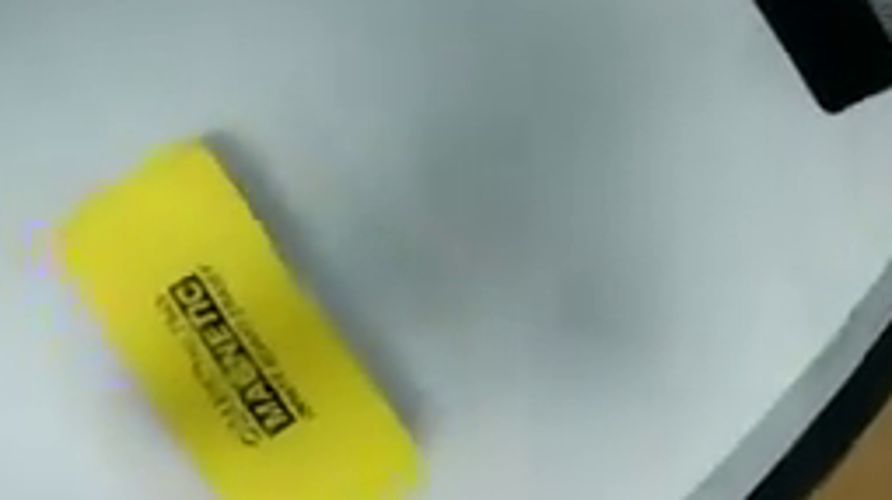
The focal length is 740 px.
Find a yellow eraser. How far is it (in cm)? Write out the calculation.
Pixel: (232, 347)
Edges: (159, 409), (313, 300)
Apparent span = √((313 - 159)² + (409 - 300)²) = 189 px
Actual span ≈ 4.8 cm
Depth = focal length × actual span / apparent span = 740 × 4.8 / 189 = 18.8 cm
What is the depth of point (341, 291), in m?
0.22
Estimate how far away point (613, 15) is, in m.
0.25
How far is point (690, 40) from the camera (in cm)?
25.6
